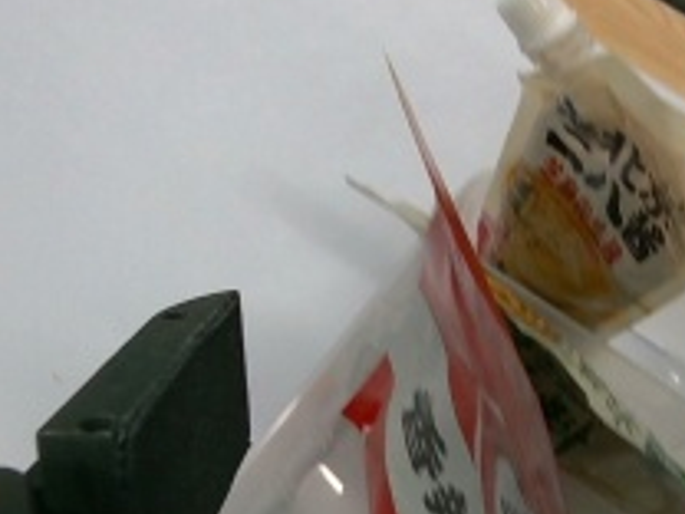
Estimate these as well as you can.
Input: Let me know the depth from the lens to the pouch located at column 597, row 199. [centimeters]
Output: Roughly 24.5 cm.
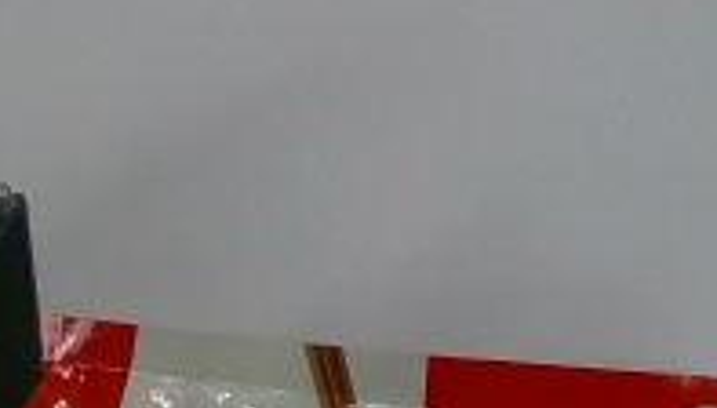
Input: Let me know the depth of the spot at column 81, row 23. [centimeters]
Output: Roughly 21.9 cm.
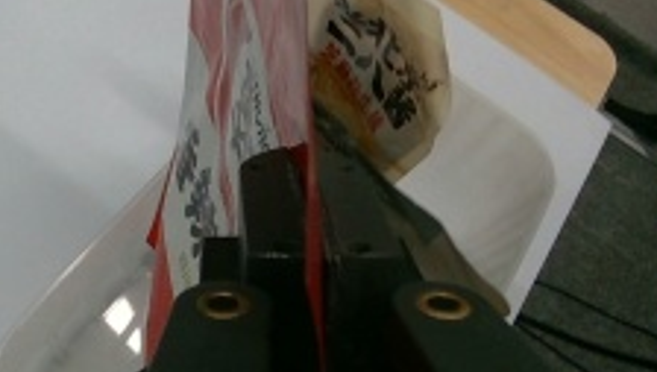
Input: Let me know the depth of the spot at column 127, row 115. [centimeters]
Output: Roughly 34.5 cm.
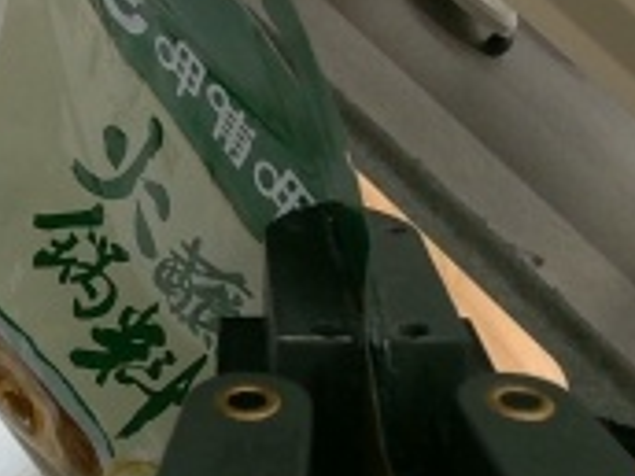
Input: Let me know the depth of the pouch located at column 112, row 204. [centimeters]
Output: Roughly 15.9 cm.
